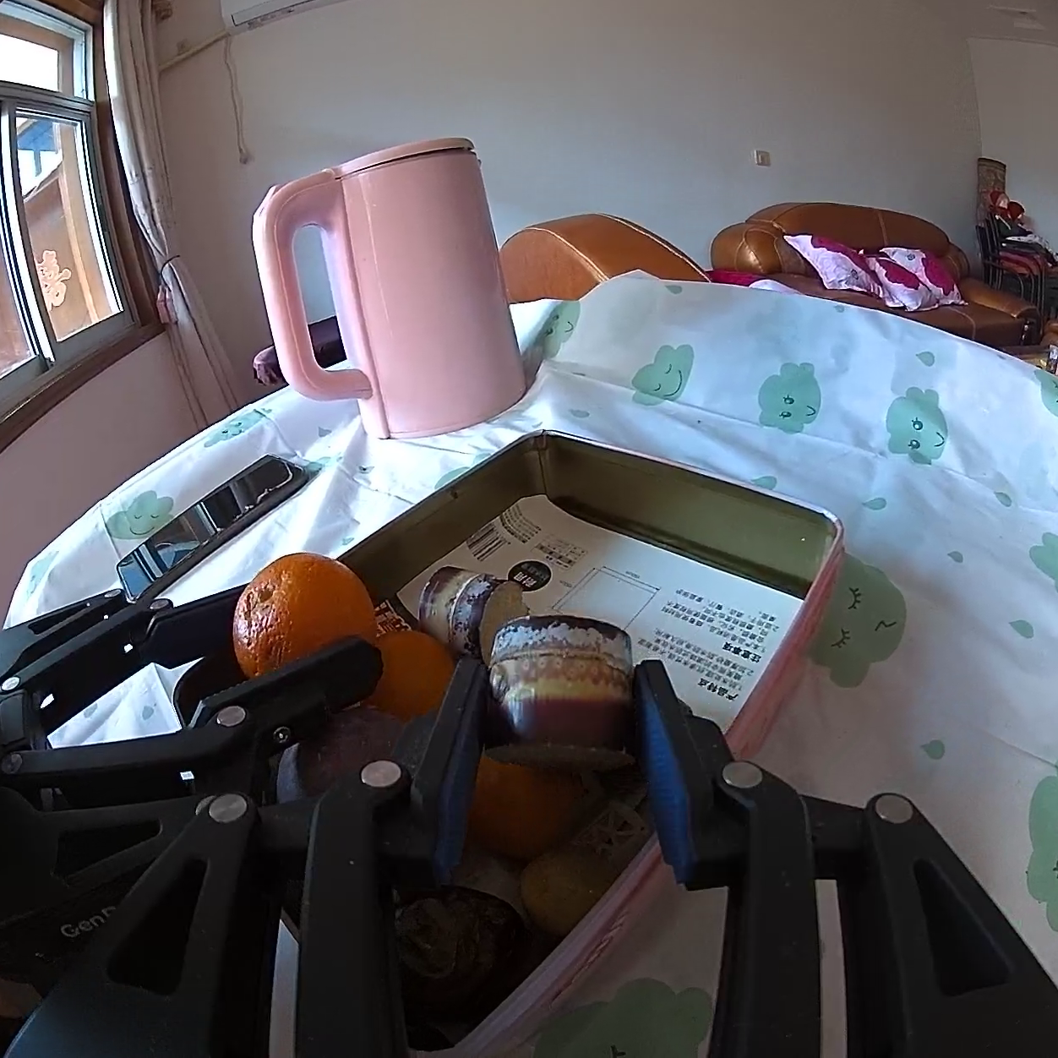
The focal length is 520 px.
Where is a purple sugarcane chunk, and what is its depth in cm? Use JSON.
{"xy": [560, 687], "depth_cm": 10.3}
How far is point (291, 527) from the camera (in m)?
0.290
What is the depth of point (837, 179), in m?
2.176
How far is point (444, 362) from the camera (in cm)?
34.7
